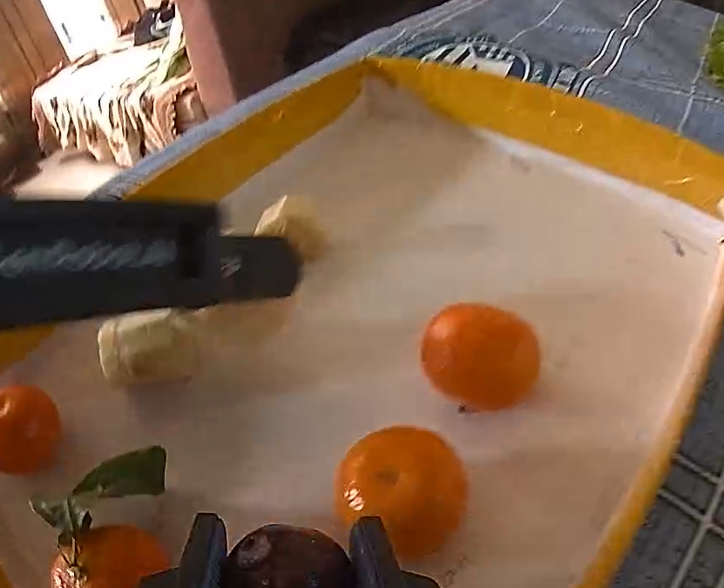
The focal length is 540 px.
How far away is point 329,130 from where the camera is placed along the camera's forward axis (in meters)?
0.302

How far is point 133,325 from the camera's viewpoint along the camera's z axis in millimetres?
178

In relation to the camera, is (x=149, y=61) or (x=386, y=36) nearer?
(x=386, y=36)

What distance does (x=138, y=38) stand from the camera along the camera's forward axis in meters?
2.127

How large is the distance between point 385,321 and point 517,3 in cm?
44.0

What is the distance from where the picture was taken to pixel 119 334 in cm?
17.7

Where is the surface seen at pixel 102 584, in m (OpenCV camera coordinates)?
(-0.064, 0.071, 0.107)

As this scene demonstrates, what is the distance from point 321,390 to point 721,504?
144mm

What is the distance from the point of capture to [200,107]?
144.3cm

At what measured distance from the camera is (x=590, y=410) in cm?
16.4

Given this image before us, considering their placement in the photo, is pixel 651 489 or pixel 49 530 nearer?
pixel 651 489

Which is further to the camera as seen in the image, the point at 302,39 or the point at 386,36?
the point at 302,39

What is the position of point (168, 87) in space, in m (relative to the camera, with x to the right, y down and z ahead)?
(-0.573, -0.671, 1.518)

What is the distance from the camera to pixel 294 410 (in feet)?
0.579

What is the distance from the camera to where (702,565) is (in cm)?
12.2

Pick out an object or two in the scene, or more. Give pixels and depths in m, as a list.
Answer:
- dark red plum-like fruit (288, 579): 0.095 m

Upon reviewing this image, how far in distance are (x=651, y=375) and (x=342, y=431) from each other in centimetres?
11.2

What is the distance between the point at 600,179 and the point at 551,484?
167 mm
